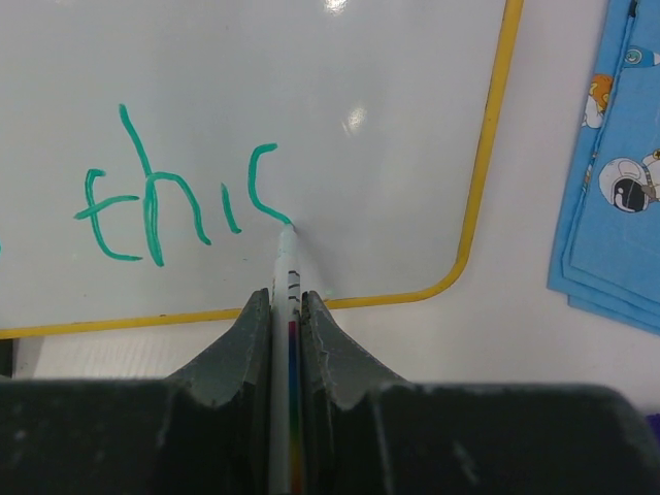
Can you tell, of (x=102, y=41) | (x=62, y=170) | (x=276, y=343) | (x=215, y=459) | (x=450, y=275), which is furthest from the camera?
(x=450, y=275)

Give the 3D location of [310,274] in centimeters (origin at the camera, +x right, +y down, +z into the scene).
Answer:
(-1.0, 1.3, 21.7)

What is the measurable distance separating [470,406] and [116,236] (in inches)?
7.46

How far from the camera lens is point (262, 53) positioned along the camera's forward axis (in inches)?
6.18

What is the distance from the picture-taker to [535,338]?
263mm

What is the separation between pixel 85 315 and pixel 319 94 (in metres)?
0.155

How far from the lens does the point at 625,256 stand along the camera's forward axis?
27.7 centimetres

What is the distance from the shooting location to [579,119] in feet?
1.027

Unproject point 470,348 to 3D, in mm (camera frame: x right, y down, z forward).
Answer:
(79, 57, 258)

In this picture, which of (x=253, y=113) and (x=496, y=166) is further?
(x=496, y=166)

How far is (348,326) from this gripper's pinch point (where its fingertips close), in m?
0.112

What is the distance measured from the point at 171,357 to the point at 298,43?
174 mm

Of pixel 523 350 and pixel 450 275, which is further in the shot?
pixel 523 350

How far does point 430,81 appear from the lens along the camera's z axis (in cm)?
17.3

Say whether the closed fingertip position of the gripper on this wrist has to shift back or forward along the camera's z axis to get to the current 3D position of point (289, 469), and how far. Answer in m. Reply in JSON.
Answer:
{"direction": "back", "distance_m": 0.056}

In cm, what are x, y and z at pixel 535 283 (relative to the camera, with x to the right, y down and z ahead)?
(12.1, 2.1, 27.4)

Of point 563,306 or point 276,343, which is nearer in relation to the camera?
point 276,343

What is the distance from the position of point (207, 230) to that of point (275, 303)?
72 millimetres

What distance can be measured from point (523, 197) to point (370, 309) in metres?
0.123

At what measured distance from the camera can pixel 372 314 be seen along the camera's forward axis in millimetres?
258

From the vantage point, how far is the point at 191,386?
0.227 feet

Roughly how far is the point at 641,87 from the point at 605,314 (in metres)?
0.159

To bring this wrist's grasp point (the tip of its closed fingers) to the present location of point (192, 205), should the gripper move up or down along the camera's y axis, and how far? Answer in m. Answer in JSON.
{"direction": "up", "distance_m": 0.035}

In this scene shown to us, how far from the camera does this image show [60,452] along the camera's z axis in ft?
0.097

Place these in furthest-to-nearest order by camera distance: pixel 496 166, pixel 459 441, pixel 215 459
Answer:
pixel 496 166 → pixel 215 459 → pixel 459 441

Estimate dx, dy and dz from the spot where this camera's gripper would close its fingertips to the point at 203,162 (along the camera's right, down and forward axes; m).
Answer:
(-0.037, -0.052, 0.028)

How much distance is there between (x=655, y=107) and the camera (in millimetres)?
308
